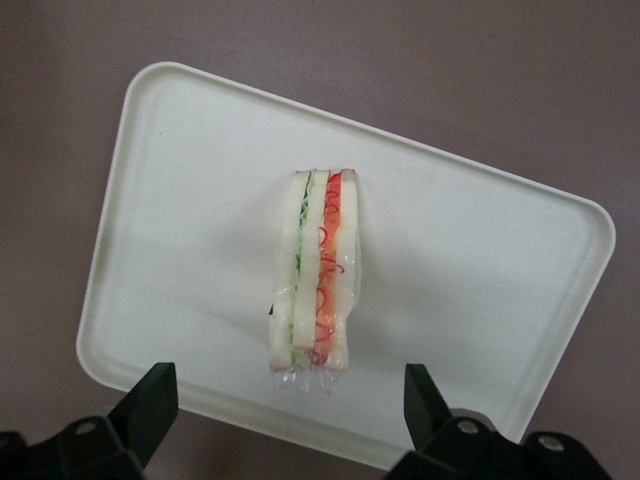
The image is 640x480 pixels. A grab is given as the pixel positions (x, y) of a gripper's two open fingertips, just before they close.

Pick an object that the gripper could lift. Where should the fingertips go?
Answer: [[245, 300], [382, 287]]

